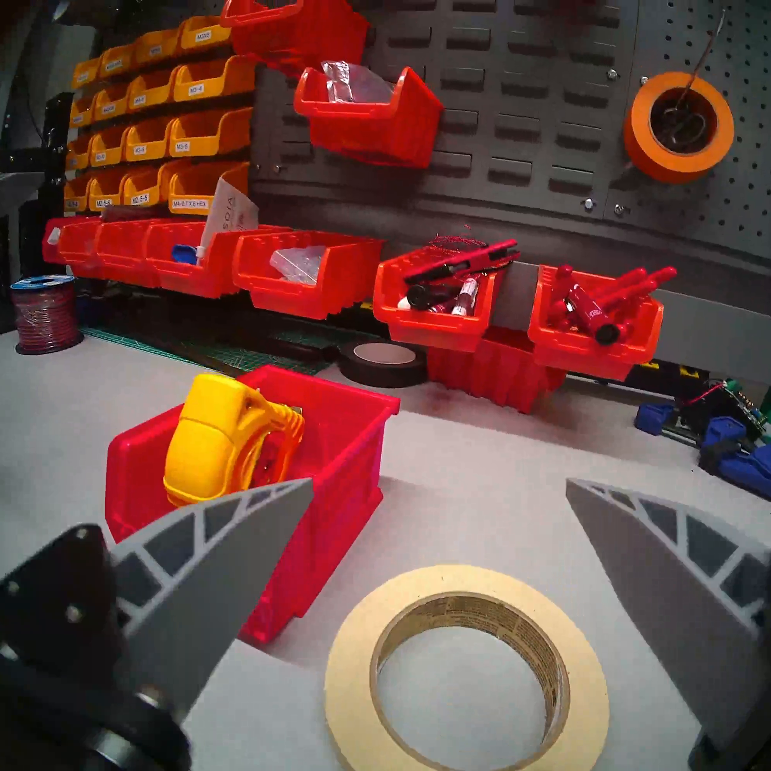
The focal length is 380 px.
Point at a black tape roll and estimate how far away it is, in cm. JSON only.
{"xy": [382, 365], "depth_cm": 43.8}
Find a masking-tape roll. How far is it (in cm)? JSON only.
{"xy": [444, 595], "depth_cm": 17.3}
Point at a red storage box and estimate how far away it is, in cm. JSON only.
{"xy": [130, 501], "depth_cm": 16.5}
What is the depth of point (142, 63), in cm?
40.7
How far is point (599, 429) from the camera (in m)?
0.41
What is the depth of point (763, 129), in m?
0.34
